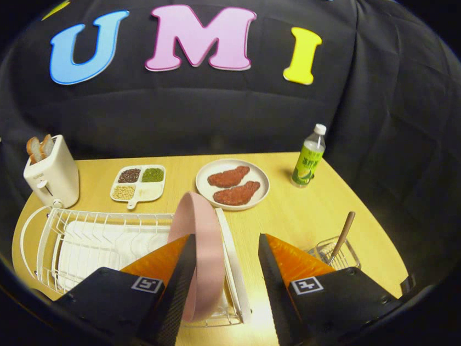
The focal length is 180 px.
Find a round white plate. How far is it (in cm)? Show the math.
Location: (211, 192)
Endpoints: (195, 184), (269, 184)
Apparent size = 269 - 195 = 74 px
True size ~ 19.2 cm
Distance from the camera = focal length * true size / apparent size = 180 * 19.2 / 74 = 46.7 cm
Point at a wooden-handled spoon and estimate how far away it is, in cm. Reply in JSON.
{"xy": [342, 233], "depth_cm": 24.6}
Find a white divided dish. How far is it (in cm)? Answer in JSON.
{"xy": [138, 183], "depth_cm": 43.5}
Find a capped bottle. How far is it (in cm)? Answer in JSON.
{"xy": [308, 156], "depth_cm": 43.6}
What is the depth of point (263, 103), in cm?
64.8
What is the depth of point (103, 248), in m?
0.259
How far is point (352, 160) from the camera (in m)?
0.816
